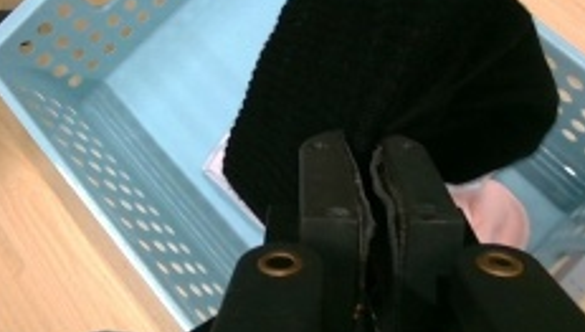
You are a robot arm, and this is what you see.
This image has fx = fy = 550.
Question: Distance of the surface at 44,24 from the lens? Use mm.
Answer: 307 millimeters

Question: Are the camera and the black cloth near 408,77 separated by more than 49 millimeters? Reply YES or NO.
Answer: YES

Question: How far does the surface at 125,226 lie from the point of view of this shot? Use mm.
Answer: 270 millimeters

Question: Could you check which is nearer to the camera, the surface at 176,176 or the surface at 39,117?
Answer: The surface at 39,117

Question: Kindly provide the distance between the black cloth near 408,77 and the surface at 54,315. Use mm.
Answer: 312 millimeters

